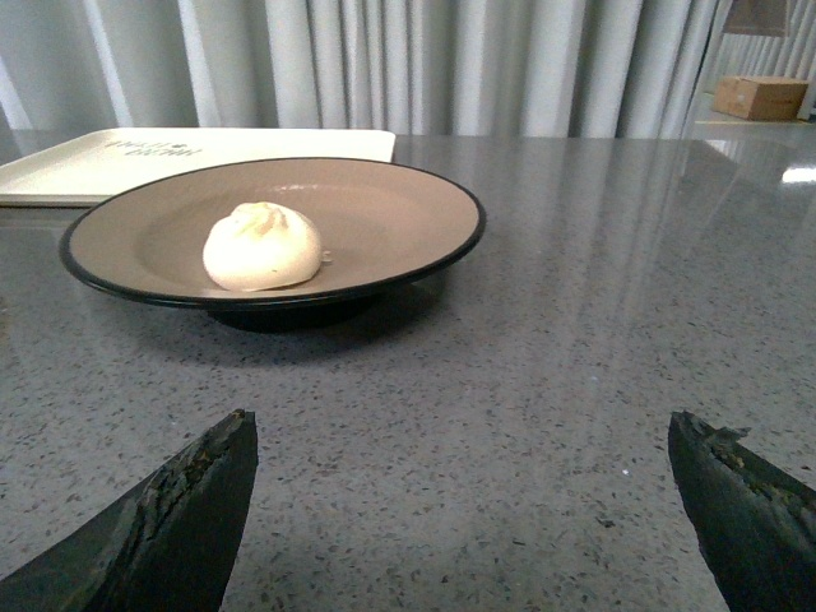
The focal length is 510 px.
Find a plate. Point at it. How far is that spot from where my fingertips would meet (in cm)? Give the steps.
Where the fingertips would meet: at (448, 426), depth ~ 10.0 cm
Plate: at (383, 211), depth ~ 33.5 cm
Forward = object depth - fingertip depth = 33.5 - 10.0 = 23.5 cm
Right of the fingertips ~ -2.5 cm
Down from the fingertips ~ -8.9 cm
Total distance = sqrt(forward**2 + right**2 + down**2) = sqrt(23.5**2 + (-2.5)**2 + (-8.9)**2) = 25.3 cm
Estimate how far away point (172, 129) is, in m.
0.714
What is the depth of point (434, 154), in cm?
61.0
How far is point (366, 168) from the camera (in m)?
0.357
